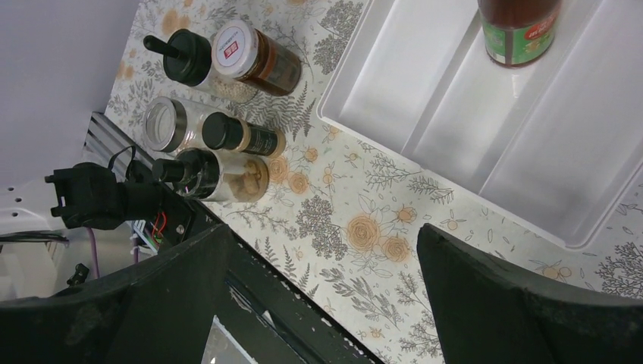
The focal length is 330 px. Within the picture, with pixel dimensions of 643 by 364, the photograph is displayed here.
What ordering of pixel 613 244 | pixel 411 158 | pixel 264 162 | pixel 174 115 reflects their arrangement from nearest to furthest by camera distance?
pixel 613 244, pixel 411 158, pixel 174 115, pixel 264 162

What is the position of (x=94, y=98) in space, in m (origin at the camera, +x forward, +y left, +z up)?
(0.690, 0.490, 0.187)

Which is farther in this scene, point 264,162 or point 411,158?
point 264,162

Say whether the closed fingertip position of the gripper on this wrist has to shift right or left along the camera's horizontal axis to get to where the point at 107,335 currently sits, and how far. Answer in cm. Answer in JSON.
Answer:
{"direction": "left", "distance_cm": 4.3}

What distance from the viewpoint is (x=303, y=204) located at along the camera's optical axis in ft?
1.362

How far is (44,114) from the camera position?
2.099 ft

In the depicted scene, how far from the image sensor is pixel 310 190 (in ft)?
1.350

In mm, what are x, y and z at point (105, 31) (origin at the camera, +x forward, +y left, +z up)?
(642, 435, 306)

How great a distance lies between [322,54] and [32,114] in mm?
601

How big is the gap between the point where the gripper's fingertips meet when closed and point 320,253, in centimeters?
25.9

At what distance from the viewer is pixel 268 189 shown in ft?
1.463

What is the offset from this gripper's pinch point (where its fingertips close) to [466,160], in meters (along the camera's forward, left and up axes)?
(0.168, -0.139, 0.043)

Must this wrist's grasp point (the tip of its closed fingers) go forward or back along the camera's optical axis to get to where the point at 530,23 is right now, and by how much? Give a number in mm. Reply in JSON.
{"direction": "forward", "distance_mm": 70}

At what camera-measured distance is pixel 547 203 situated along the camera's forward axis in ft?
0.928

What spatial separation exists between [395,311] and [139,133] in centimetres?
54.5

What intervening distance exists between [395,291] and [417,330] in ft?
0.143

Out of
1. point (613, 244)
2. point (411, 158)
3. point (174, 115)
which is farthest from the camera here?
point (174, 115)

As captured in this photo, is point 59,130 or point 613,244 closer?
point 613,244

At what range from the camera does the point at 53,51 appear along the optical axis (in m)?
0.602

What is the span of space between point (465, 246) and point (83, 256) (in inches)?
32.44

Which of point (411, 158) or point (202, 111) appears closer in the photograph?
point (411, 158)

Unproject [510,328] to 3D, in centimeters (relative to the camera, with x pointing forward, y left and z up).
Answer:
(7.2, -4.1, -3.2)

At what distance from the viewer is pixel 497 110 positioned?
30.5 centimetres

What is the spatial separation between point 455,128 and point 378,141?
0.081 metres

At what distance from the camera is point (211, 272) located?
121 millimetres

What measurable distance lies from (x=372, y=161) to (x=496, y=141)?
126 millimetres

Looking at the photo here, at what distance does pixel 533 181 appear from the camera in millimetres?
289
